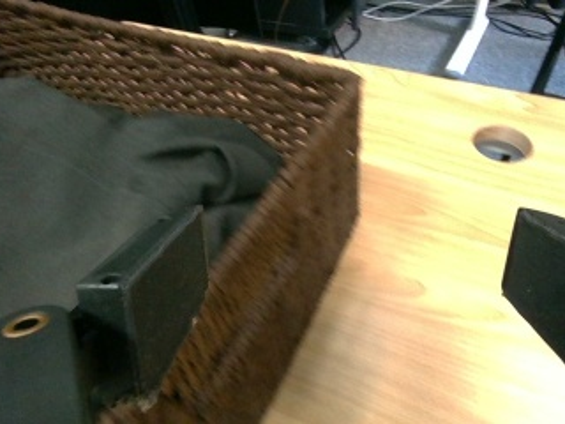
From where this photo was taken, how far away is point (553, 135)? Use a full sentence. Along the camera's viewing axis, point (553, 135) is 31.5 cm out.
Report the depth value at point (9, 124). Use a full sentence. Along the camera's viewing axis, point (9, 124) is 28.6 cm out.
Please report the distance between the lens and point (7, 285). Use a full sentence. Measured from the camera, point (7, 285) is 24.2 cm away.
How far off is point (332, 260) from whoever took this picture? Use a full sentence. The image puts point (332, 260) at a depth of 24.5 cm.
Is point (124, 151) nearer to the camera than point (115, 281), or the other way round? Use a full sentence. From the camera's viewpoint, the closer of point (115, 281) and point (124, 151) is point (115, 281).
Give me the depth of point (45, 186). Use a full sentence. The depth of point (45, 186) is 27.2 cm.
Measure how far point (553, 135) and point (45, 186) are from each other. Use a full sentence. Measured in 3D, the distance from point (553, 135) to point (45, 186) is 40.2 cm.
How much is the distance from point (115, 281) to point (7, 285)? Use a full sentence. The real-world distance between point (115, 281) and point (7, 285) is approximately 22.5 cm.
